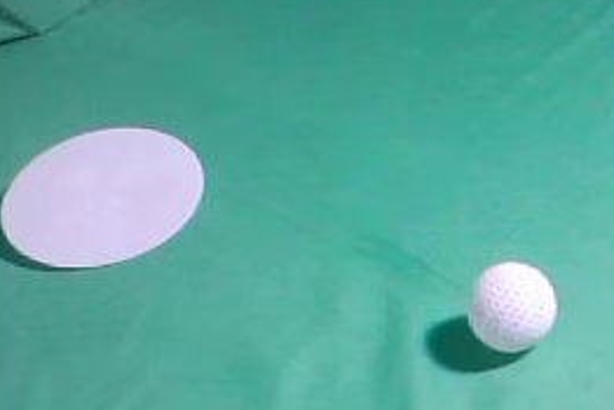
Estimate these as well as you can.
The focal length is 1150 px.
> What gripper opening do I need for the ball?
Approx. 3.9 cm
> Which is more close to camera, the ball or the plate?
The ball
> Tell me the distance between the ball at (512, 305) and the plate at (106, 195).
Approx. 29.5 cm
